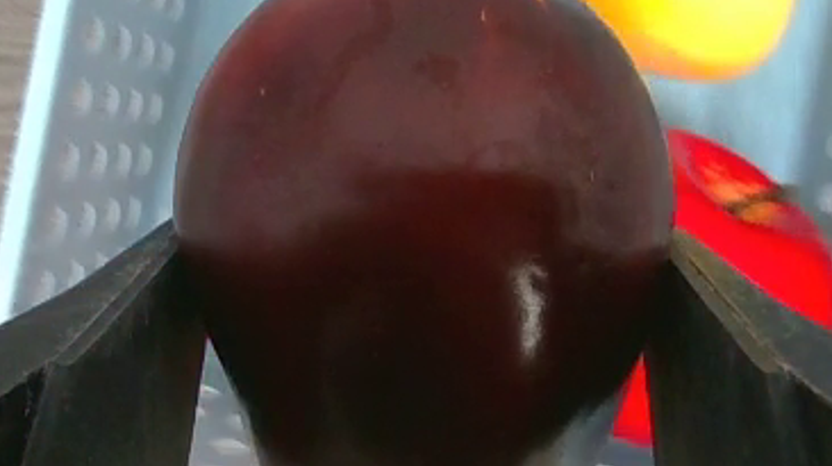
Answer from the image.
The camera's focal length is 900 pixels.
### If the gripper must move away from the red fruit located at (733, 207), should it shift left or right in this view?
left

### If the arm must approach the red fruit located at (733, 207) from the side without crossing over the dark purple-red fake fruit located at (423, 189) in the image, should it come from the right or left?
right

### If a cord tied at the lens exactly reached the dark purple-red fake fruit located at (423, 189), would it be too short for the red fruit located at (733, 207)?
yes

